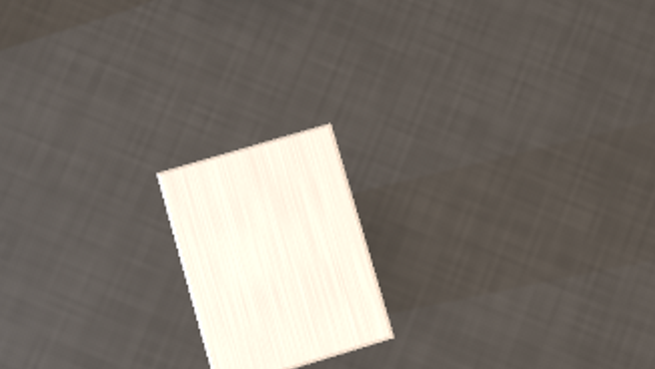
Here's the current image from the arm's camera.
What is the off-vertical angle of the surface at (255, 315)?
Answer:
Approximately 90 degrees.
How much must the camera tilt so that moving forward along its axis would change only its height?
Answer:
Approximately 7 degrees.
